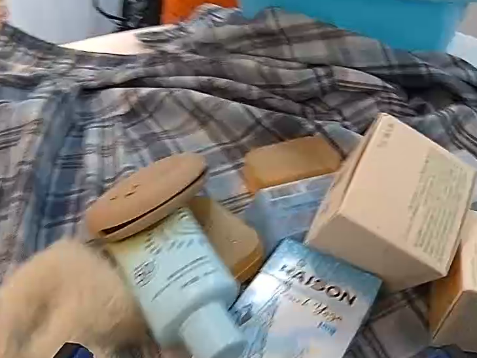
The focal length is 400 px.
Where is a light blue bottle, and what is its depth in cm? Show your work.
Pixel: (183, 289)
Edge pixels: (145, 318), (230, 273)
Size in pixels = √((230 - 145)² + (318 - 273)²) = 96 px
True size ≈ 4.4 cm
Depth = focal length · true size / size in pixels = 400 · 4.4 / 96 = 18.3 cm
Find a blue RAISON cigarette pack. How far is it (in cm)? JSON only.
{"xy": [303, 309], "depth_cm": 17.9}
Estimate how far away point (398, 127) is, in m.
0.17
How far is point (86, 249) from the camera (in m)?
0.20
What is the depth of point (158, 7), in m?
1.56
